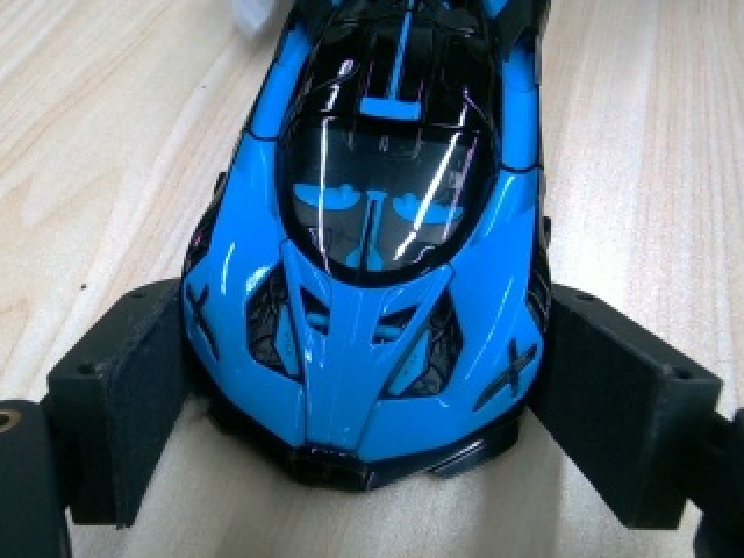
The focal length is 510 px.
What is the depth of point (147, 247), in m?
0.126
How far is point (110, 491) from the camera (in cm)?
6.5
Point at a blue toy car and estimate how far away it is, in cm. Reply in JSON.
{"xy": [366, 273], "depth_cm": 8.3}
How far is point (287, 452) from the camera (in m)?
0.079
